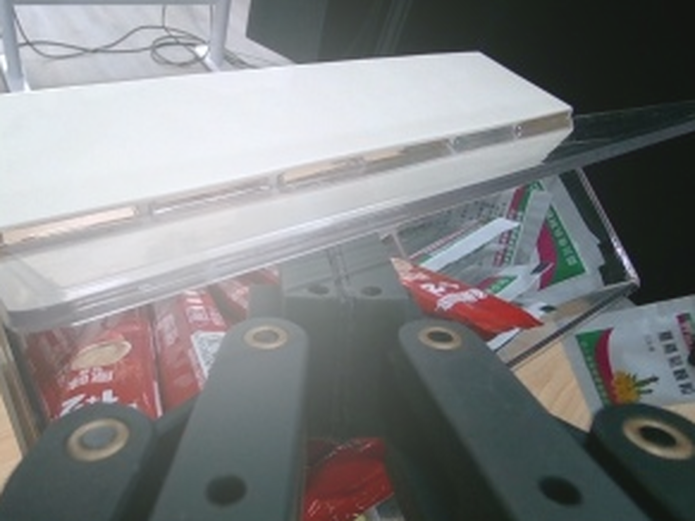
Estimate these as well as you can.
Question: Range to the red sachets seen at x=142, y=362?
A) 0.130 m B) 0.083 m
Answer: A) 0.130 m

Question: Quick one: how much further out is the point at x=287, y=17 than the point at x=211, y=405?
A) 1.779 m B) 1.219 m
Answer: A) 1.779 m

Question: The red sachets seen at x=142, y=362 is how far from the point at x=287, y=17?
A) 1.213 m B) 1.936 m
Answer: B) 1.936 m

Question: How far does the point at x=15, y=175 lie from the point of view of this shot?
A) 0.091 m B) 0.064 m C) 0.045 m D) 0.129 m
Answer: D) 0.129 m

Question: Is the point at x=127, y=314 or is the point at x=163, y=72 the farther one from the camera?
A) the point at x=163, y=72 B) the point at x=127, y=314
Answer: A) the point at x=163, y=72

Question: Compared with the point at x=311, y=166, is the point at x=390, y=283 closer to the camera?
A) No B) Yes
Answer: B) Yes

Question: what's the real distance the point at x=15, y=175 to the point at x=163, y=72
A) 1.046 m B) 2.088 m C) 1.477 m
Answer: B) 2.088 m

